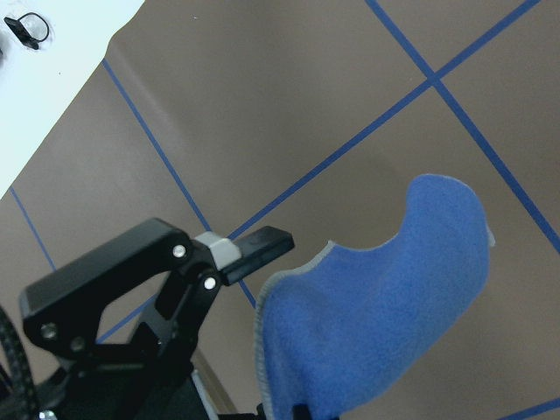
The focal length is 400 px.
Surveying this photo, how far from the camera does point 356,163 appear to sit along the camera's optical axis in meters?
0.543

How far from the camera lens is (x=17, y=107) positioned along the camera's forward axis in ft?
3.309

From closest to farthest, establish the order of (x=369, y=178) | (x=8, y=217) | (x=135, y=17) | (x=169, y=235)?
(x=169, y=235), (x=369, y=178), (x=135, y=17), (x=8, y=217)

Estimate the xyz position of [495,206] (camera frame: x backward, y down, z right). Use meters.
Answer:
(-0.475, -0.003, 0.252)

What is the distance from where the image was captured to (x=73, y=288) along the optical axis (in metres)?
0.154

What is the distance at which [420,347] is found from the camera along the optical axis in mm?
210

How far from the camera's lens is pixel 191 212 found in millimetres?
682

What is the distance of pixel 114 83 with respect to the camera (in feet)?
2.361

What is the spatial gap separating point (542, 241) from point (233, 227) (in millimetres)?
419

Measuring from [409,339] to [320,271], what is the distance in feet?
0.233

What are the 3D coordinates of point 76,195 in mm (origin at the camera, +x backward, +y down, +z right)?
(-807, -26, -408)

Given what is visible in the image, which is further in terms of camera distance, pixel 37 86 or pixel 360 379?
pixel 37 86

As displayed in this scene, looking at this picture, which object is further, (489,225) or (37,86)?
(37,86)

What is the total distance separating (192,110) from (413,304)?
20.81 inches

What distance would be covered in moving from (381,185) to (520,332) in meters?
0.241

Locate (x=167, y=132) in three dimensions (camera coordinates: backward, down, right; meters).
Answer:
(-0.681, -0.128, -0.191)

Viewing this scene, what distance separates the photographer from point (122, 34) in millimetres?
696

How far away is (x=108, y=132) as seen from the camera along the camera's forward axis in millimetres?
743

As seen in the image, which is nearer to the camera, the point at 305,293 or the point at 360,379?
the point at 360,379

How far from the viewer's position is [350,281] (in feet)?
0.786

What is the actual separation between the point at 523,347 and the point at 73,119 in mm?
824

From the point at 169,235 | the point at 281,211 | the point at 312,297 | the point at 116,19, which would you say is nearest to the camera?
the point at 169,235

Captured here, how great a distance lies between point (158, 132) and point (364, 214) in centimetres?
37.7
